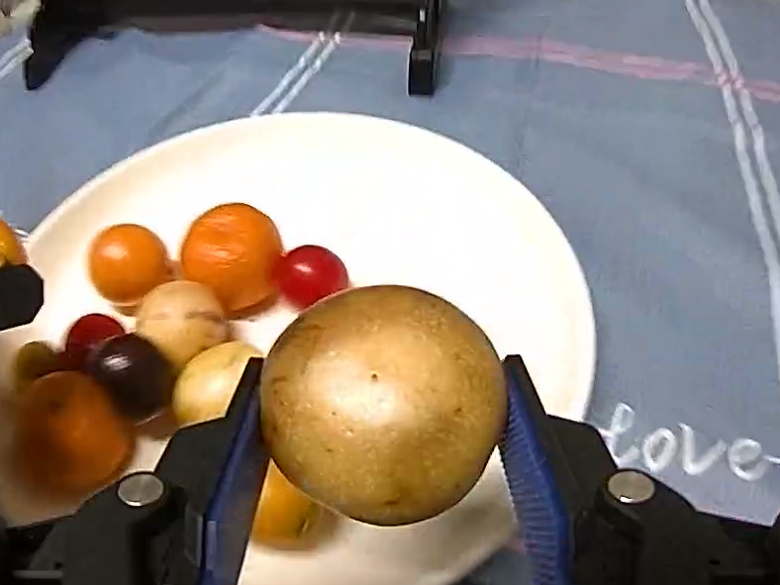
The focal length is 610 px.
To grasp the tan round fruit seen at [383, 392], the gripper must open about 0.042m.
Of the white plate seen at [399, 200] and the red fruit seen at [311, 271], the one nearer the lens is the red fruit.
